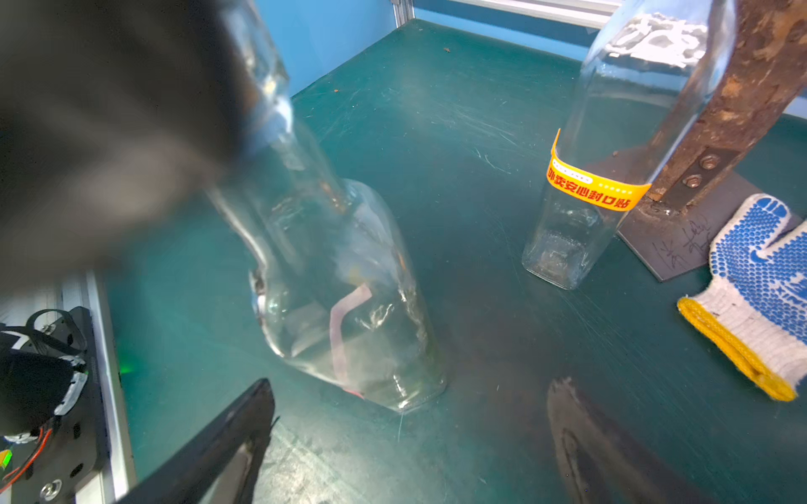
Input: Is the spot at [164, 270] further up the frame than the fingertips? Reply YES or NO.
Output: YES.
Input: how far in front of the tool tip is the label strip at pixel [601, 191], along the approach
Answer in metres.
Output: Approximately 0.109 metres.
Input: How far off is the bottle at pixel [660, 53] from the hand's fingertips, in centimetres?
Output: Approximately 17.0 centimetres.
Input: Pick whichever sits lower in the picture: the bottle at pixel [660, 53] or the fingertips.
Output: The fingertips.
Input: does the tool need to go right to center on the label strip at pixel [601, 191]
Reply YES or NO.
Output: YES.
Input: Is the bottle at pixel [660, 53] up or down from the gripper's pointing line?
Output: Up.
